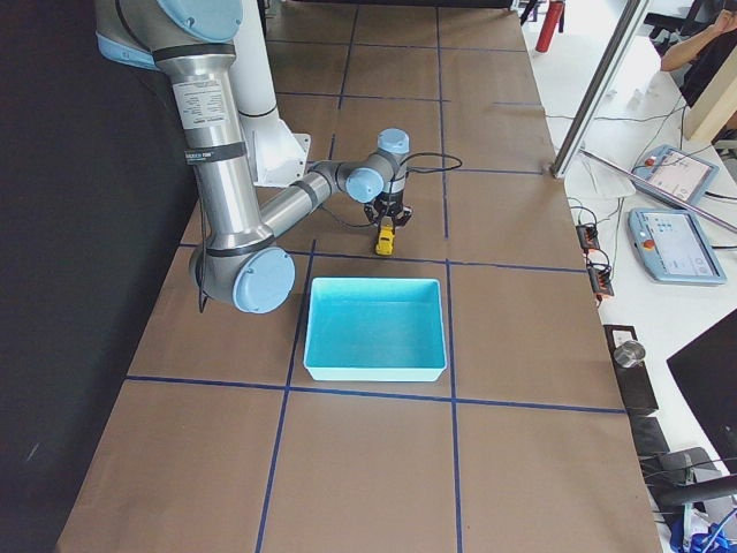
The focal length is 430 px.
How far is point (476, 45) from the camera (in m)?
1.945
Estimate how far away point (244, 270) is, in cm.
68.3
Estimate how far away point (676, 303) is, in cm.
128.0
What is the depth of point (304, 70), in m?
1.811
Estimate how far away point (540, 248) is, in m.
1.269
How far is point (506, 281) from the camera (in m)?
1.200
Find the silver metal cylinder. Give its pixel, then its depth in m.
(631, 353), 1.091 m
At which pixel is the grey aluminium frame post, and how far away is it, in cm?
(629, 19), 102.8 cm
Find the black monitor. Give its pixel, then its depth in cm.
(705, 369), 90.3 cm
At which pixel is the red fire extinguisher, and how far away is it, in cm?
(553, 17), 195.4 cm
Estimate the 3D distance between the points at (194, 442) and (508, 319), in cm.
82.4
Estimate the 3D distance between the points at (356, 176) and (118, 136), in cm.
62.1
